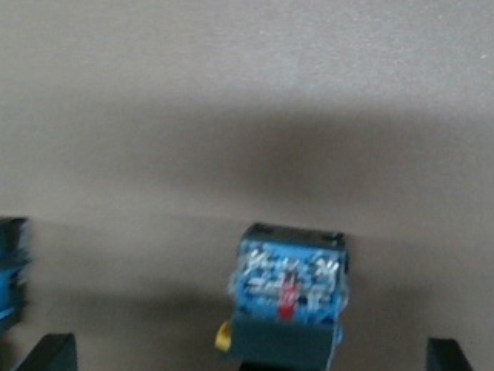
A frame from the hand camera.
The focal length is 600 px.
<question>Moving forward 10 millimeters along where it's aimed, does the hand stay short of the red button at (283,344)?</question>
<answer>yep</answer>
